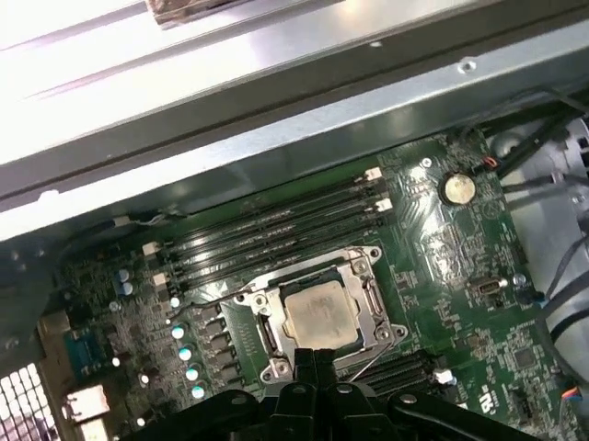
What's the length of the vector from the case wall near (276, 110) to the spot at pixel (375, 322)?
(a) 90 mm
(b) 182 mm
b
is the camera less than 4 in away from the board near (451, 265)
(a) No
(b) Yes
a
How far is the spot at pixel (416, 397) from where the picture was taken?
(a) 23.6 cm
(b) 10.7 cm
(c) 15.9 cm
b
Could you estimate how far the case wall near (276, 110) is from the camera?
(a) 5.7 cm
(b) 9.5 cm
b
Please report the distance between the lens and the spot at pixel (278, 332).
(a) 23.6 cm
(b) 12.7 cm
a
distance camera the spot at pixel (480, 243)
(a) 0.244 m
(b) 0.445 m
a
